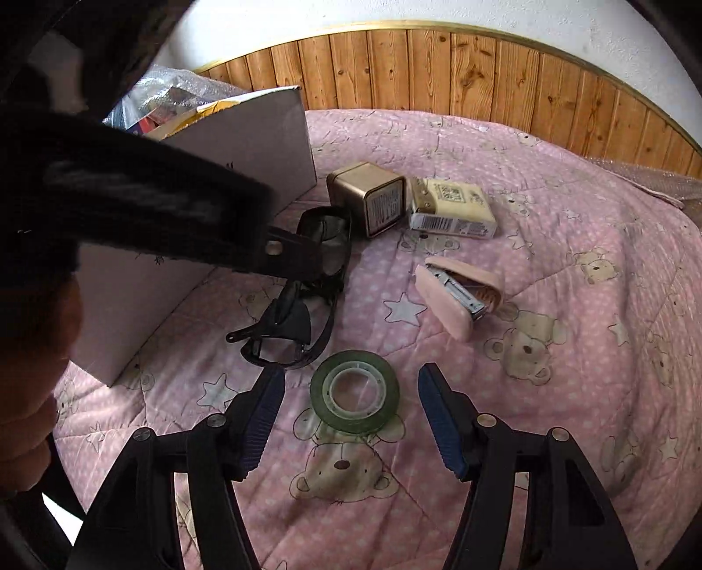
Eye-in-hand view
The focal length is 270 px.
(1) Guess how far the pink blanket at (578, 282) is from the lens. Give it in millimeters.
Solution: 171 mm
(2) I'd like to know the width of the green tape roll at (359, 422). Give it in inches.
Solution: 1.9 in
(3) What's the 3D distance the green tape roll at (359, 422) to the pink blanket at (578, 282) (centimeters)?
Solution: 21.1 cm
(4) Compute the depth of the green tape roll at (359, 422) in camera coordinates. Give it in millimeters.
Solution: 128 mm
